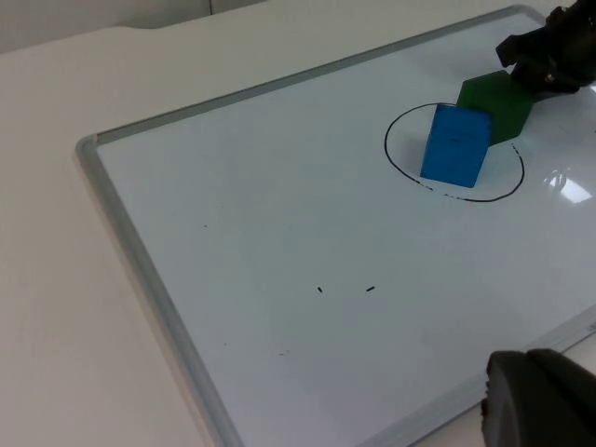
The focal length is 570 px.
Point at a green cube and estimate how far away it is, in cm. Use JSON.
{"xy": [494, 93], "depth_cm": 53.4}
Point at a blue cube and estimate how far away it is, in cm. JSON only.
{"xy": [458, 143], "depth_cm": 49.2}
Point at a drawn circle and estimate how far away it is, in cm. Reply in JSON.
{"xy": [501, 176], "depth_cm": 54.3}
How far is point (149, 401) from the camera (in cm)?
39.0
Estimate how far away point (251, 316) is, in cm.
43.5
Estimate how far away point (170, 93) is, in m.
0.612
